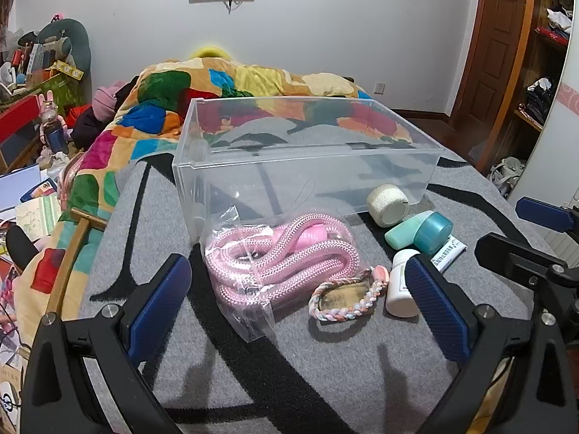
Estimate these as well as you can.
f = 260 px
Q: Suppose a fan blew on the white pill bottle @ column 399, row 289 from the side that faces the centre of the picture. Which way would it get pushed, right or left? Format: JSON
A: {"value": "right"}
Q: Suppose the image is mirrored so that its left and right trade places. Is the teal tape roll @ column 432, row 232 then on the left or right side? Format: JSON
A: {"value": "left"}
